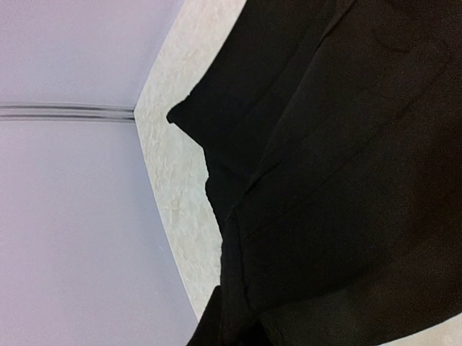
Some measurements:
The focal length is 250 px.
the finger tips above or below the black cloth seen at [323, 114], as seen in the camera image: Below.
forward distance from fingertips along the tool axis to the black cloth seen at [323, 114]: 11.7 centimetres.
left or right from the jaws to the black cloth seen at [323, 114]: Right.
